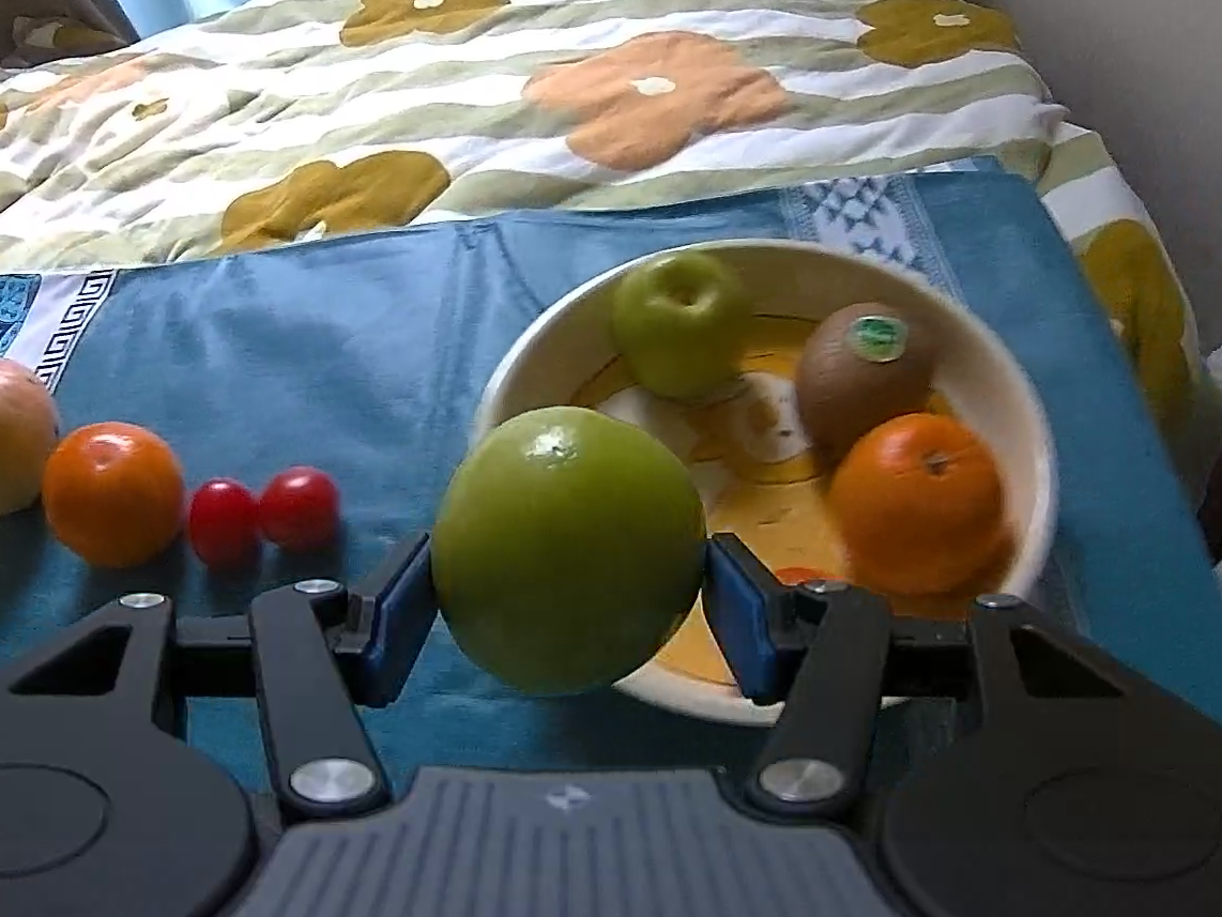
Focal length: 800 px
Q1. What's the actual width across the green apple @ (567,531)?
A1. ~4.5 cm

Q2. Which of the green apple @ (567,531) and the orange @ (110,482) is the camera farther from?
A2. the orange

